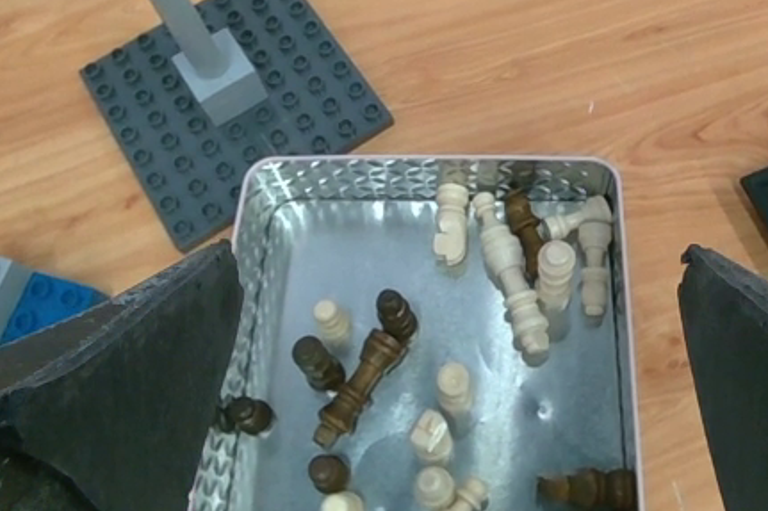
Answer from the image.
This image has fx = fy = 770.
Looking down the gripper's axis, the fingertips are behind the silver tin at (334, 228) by 5.6 inches.
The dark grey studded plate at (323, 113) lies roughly 10.8 inches from the fingertips.
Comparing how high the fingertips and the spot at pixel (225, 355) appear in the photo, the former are higher.
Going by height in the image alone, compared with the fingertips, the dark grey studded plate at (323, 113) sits higher.
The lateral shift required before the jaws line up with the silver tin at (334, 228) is 2.6 inches left.
